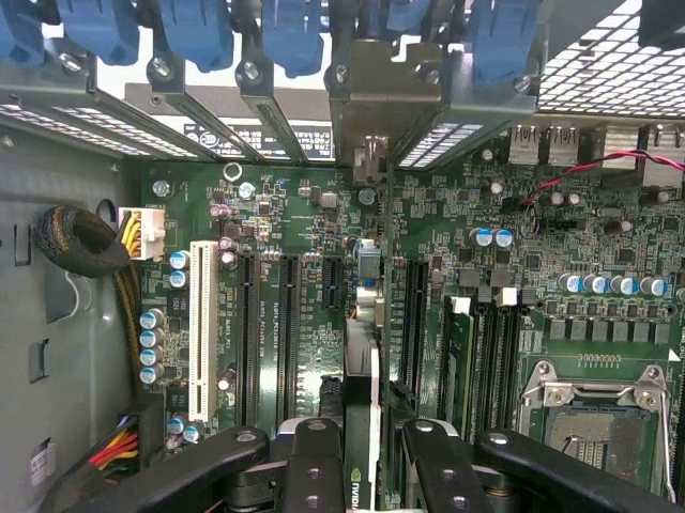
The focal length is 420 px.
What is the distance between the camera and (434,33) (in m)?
0.090

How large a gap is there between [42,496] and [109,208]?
11.8cm

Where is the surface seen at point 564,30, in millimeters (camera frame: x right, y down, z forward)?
(52, -54, 98)

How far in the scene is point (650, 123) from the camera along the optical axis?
0.171 m

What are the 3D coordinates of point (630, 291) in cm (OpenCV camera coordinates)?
(14.0, 1.4, 20.1)

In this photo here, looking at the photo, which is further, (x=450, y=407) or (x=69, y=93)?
(x=450, y=407)

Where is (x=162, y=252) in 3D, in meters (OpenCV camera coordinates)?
(-0.086, -0.004, 0.202)

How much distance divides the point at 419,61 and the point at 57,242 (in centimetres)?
13.1

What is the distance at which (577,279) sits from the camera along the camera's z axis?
8.03 inches

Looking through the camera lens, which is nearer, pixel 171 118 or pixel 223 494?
pixel 223 494

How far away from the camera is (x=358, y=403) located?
13.0cm

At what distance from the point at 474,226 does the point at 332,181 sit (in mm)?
73

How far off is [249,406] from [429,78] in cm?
17.7

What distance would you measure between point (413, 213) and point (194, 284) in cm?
11.0

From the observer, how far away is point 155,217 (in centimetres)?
19.4

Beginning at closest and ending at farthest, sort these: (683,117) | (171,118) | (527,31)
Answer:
1. (527,31)
2. (171,118)
3. (683,117)

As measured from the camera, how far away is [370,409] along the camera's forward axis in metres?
0.129

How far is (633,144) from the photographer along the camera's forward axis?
176mm

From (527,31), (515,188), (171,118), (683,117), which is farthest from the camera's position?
(515,188)

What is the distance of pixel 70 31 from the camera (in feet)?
0.273

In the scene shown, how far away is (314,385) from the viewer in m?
0.212

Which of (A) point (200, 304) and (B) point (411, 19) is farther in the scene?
(A) point (200, 304)

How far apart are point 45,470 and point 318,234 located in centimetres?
14.5
